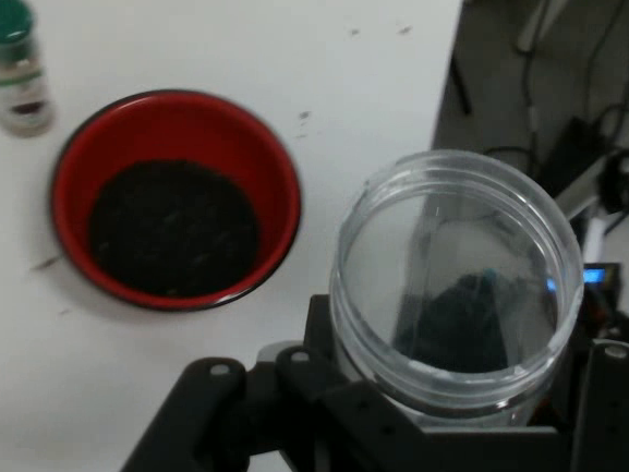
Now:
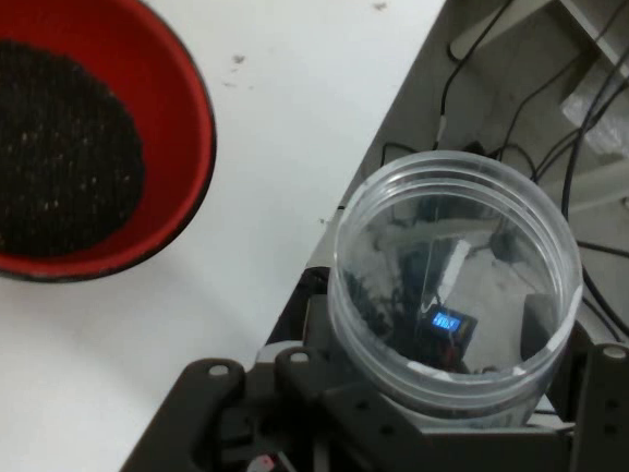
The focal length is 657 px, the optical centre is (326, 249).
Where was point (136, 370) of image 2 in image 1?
hidden
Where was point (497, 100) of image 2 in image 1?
[581, 73]
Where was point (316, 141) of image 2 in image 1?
[385, 155]
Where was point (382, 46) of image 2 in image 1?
[415, 62]
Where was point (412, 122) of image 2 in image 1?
[503, 124]
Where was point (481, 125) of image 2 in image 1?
[573, 102]
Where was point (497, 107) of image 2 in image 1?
[583, 79]
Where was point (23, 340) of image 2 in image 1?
hidden
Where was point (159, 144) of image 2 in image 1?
[262, 196]
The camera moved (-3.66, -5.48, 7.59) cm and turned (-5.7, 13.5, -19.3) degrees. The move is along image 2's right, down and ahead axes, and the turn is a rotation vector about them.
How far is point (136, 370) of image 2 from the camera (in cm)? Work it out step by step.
Match in image 1: hidden, so can't triangulate
Estimated depth ≈ 35.4 cm
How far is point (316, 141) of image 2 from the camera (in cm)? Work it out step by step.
Match in image 1: (385, 155)
Lens distortion: small
With the camera's turn undone = (385, 155) rotated by (5.7, -13.5, 19.3) degrees = (272, 87)
Parallax in y = 87 − 141 = -54 px
Pixels from centre = 87 − 249 = -162 px
Depth = (focal length × move down − pixels from centre × move ahead) / parallax = (657 × (-5.48) − (-162) × 7.59) / (-54) = (-3600.36 − (-1229.58)) / (-54) = -2370.78 / (-54) = 43.9 cm
